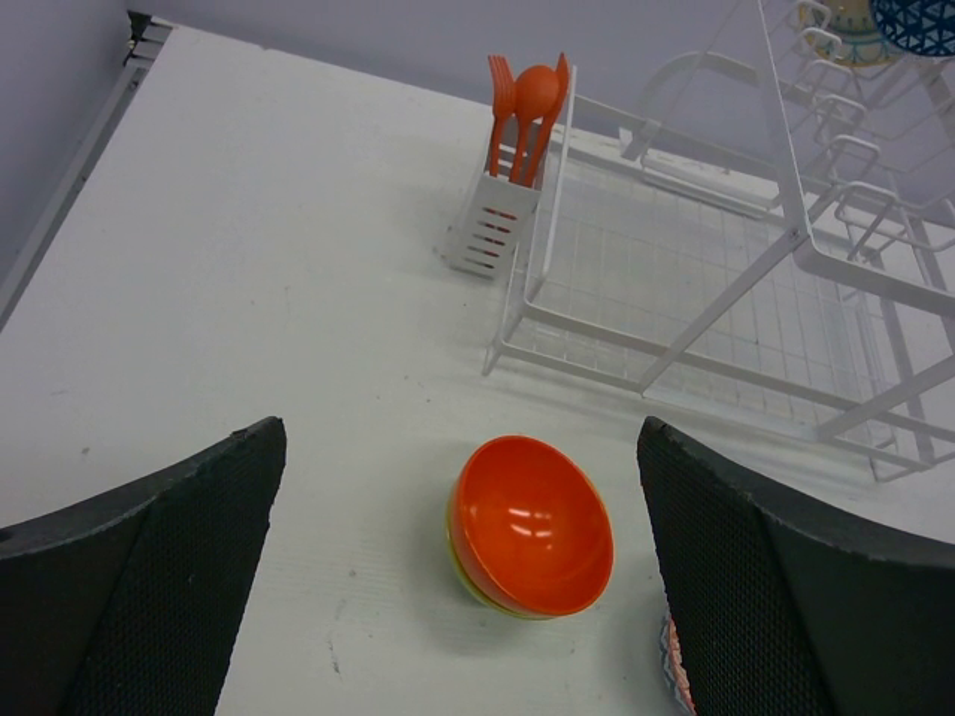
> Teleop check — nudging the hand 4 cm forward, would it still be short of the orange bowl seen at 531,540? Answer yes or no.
Yes.
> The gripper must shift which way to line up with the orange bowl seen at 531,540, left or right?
Right.
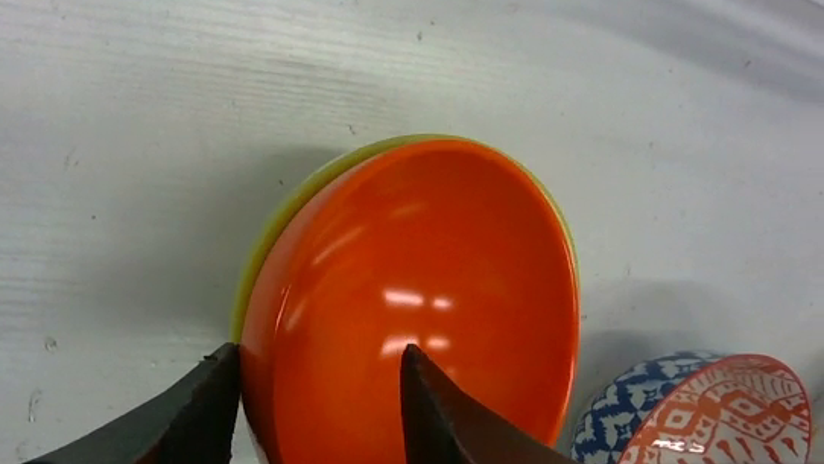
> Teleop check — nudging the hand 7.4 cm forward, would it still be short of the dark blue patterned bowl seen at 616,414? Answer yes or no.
No.
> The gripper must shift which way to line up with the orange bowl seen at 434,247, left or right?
Right.
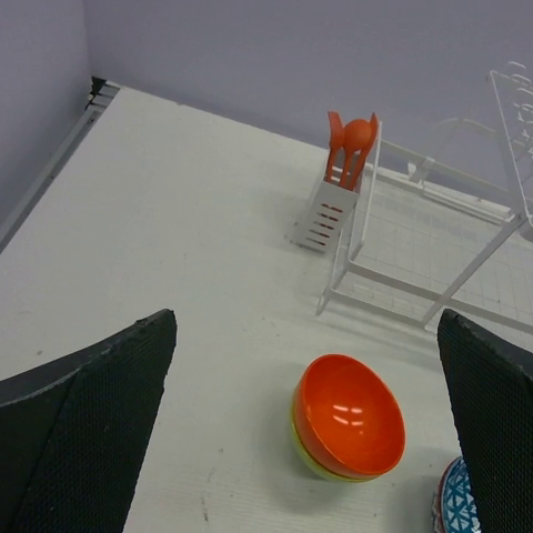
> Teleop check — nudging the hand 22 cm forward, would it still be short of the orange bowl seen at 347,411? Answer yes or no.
No.
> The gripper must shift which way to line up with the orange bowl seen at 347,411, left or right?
Right.
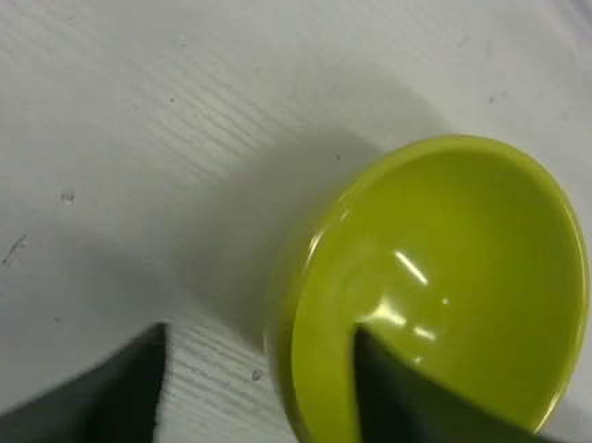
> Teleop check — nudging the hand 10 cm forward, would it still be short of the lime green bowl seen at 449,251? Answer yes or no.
No.
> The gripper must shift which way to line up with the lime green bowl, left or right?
Right.
